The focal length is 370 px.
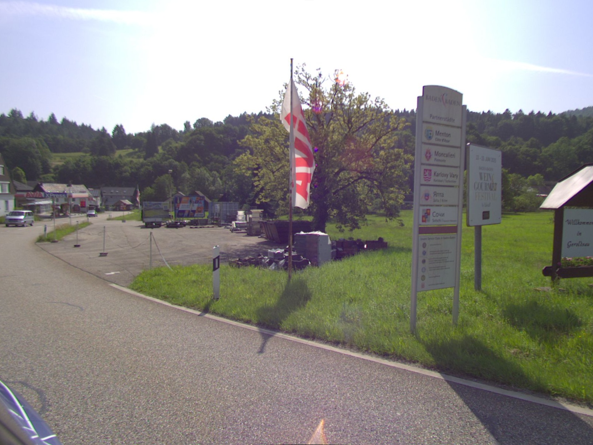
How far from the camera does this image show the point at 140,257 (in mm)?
17331

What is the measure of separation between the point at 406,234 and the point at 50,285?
2874 centimetres

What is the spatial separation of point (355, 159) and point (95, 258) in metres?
14.8

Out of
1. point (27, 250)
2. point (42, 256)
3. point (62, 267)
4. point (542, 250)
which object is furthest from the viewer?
point (542, 250)

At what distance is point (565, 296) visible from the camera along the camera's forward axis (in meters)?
6.53

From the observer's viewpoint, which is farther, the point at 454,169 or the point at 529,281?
the point at 529,281

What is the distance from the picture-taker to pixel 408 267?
10110 mm

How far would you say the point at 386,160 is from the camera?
21764 millimetres

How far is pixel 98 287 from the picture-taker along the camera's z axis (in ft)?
31.7

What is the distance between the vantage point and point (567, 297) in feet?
21.1

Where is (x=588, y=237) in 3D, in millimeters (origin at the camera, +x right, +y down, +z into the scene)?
(6195, 297, 7582)

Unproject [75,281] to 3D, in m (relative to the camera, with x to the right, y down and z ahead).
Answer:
(-6.24, 1.62, 10.71)

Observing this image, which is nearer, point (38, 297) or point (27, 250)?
point (38, 297)

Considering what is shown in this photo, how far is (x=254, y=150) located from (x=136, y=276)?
489 inches

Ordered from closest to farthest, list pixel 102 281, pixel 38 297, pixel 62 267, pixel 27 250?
pixel 38 297 → pixel 102 281 → pixel 62 267 → pixel 27 250

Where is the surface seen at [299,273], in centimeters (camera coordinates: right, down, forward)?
(10, 128, 951)

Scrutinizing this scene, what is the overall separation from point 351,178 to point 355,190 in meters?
1.27

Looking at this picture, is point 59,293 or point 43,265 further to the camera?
point 43,265

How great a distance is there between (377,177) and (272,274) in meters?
14.2

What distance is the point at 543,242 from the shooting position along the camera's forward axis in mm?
27297

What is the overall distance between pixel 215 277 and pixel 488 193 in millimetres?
77216

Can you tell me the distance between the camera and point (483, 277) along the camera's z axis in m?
8.83

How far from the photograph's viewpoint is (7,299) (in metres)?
8.00
